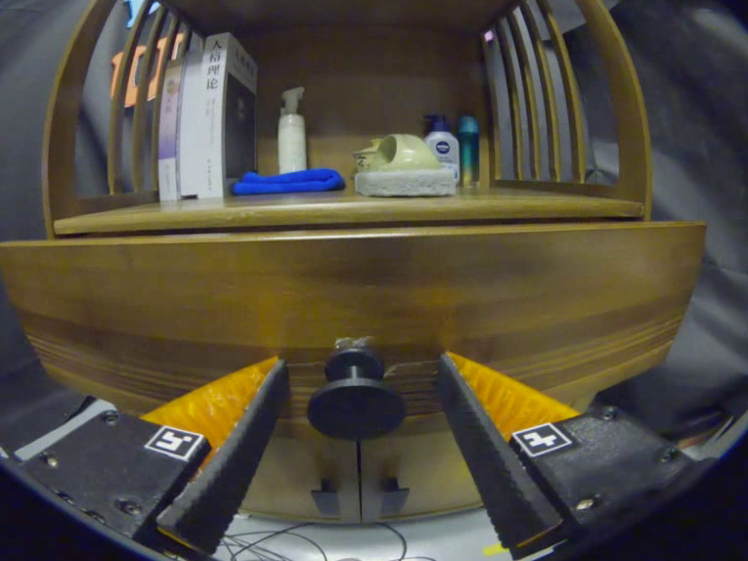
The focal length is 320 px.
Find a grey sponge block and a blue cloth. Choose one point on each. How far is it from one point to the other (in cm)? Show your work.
Grey sponge block: at (428, 182), depth ≈ 22.8 cm
Blue cloth: at (316, 179), depth ≈ 39.2 cm
Difference across the image ≈ 11.4 cm
Depth difference = 39.2 - 22.8 = 16.4 cm
Total distance = √(difference across the image² + depth difference²) = √(11.4² + 16.4²) = 20.0 cm
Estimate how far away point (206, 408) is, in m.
0.088
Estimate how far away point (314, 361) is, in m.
0.142
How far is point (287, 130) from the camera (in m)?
0.465
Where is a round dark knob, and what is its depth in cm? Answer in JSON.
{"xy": [355, 404], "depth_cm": 10.7}
